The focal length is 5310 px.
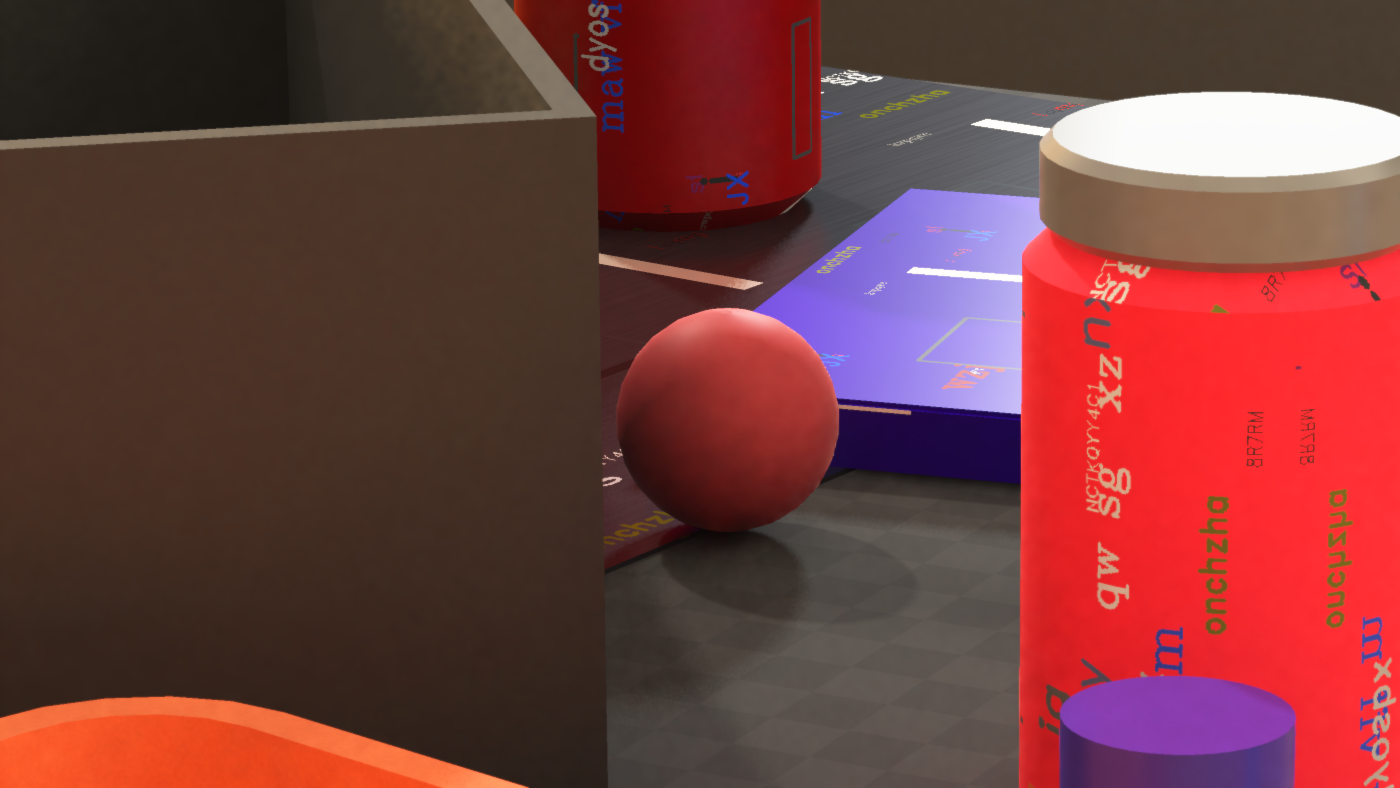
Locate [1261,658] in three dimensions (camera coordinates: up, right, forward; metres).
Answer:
(-0.040, 0.086, 0.812)

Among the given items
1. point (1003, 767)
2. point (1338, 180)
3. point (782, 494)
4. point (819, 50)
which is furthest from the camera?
point (819, 50)

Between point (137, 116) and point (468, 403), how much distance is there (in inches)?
14.82

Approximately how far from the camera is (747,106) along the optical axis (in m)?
1.236

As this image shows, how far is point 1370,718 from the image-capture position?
0.822 metres

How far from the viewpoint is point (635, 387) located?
1008mm

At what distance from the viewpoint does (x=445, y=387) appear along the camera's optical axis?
2.758 ft

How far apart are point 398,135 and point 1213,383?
13.3 cm

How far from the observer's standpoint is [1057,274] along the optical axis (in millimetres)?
815

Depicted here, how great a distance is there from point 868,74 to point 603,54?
0.186m

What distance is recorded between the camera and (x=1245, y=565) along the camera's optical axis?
80.8cm

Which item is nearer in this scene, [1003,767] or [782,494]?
[1003,767]

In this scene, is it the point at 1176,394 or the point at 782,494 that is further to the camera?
the point at 782,494

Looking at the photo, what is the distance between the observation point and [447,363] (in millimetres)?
840

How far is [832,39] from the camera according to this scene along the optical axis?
389.1 centimetres

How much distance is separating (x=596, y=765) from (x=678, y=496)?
149 millimetres

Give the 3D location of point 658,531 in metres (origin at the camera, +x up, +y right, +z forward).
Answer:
(-0.026, -0.008, 1.023)

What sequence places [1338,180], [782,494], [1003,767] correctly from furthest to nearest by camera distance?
[782,494] → [1003,767] → [1338,180]

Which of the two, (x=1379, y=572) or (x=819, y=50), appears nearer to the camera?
(x=1379, y=572)

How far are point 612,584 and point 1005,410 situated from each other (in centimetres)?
10.0

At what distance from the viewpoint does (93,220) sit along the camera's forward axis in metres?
0.822

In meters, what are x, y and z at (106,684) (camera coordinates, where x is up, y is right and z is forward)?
(-0.046, -0.094, 0.843)

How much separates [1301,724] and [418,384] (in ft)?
0.487
